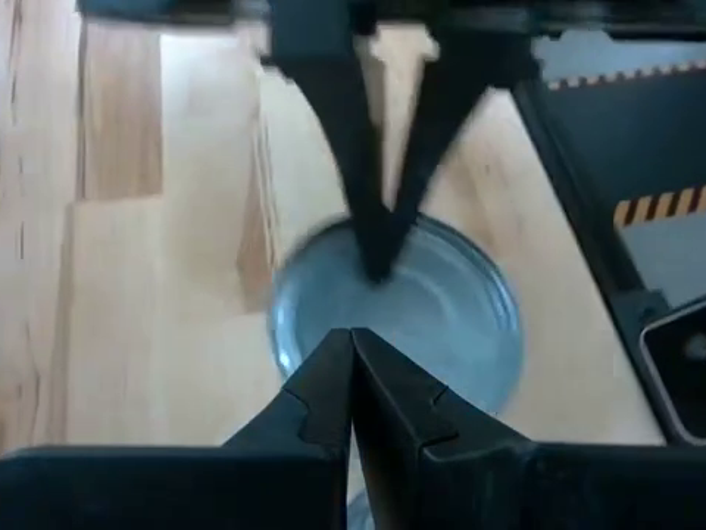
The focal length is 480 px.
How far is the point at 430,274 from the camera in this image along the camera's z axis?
0.168 meters

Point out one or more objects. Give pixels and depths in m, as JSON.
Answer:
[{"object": "silver-lidded tin", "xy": [396, 315], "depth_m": 0.162}]

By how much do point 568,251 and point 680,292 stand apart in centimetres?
4.8

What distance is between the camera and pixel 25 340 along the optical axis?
0.175m

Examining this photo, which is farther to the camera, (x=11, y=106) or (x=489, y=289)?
(x=11, y=106)

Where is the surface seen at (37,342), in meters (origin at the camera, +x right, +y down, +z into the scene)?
(-0.124, 0.030, 0.175)

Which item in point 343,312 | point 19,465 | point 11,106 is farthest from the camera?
point 11,106

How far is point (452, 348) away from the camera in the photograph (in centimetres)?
15.8

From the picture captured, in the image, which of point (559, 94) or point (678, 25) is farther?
point (559, 94)

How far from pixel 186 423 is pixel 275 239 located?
0.084m

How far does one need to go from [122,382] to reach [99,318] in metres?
0.029

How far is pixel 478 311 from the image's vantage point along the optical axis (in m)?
0.164

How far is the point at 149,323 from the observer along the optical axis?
0.604ft

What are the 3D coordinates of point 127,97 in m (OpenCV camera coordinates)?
(-0.116, -0.086, 0.236)

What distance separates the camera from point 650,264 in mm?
221

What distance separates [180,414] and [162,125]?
0.142 m

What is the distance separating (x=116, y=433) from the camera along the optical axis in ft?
0.539

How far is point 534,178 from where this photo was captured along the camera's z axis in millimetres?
239
